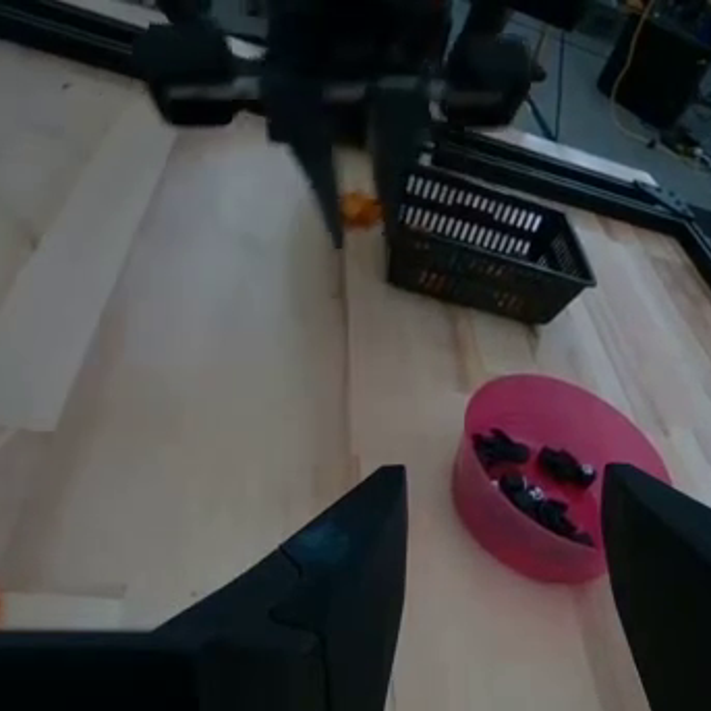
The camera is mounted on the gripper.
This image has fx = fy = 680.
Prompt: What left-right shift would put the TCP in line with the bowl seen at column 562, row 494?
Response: Right by 6.0 centimeters

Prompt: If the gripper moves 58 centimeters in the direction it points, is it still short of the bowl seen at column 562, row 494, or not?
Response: No

